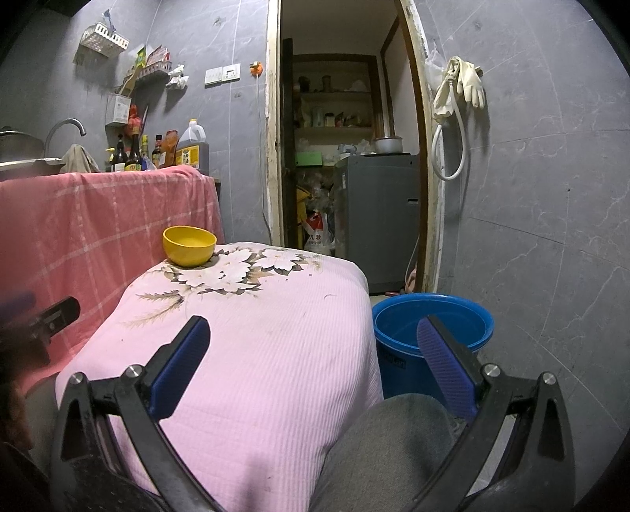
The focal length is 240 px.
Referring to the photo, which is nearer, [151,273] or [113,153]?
[151,273]

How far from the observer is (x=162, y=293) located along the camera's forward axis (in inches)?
14.74

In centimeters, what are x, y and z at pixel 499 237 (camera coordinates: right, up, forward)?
(67.6, 4.5, 67.0)

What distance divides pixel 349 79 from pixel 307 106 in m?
0.52

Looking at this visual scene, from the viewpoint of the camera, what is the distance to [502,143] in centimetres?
57.9

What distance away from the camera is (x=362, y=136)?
2.10m

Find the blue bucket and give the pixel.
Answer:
(433,315)

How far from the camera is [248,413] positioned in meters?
0.18

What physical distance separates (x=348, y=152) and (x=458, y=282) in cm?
166.3

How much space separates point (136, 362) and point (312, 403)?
0.681 ft

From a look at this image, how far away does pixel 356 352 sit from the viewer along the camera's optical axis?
0.951 ft

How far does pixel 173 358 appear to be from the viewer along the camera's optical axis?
0.07m

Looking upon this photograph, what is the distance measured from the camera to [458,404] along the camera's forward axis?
6.1cm

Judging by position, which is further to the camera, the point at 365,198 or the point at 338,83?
the point at 338,83

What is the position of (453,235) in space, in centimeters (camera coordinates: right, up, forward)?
(65.3, 6.7, 97.3)

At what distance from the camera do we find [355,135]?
210.4 centimetres

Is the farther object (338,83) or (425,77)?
(338,83)

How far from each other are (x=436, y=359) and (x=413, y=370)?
323 millimetres

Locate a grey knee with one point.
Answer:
[394, 433]
